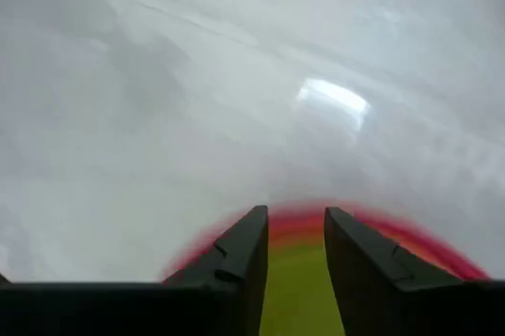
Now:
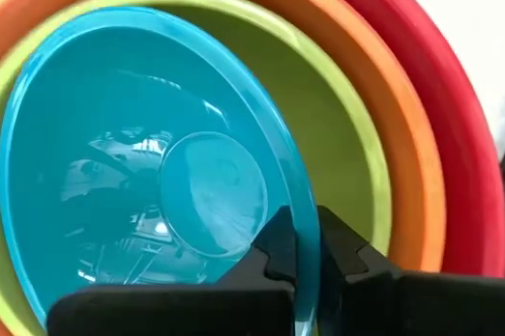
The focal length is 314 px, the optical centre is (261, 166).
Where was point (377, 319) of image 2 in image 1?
on the gripper
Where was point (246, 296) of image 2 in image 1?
on the gripper
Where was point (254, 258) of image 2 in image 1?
on the gripper
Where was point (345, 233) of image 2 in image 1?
on the gripper
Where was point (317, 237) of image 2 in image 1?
on the gripper
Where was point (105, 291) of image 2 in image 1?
on the gripper
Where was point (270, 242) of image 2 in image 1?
on the gripper
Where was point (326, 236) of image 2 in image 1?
on the gripper
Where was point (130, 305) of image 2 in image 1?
on the gripper
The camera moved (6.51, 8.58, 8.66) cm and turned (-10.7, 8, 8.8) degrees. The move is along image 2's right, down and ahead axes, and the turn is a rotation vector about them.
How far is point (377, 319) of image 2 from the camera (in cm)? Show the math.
Same point in image 1: it moves with the camera, so can't triangulate
Estimated depth: about 4.4 cm
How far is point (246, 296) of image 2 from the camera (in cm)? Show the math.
Same point in image 1: it moves with the camera, so can't triangulate
Estimated depth: about 3.4 cm
